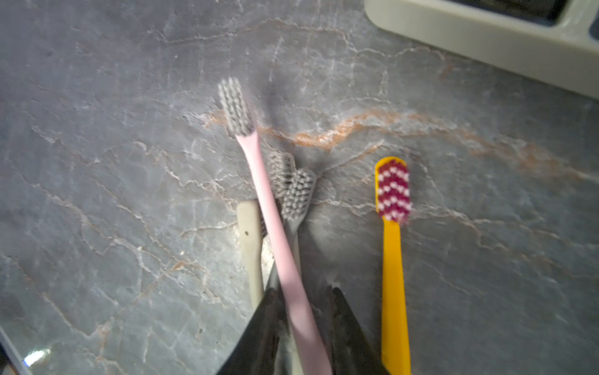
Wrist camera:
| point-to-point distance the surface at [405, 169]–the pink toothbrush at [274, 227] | 5.9 centimeters. |
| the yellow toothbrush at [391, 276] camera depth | 8.9 centimeters. |
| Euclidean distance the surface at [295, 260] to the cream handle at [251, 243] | 2.5 centimeters. |
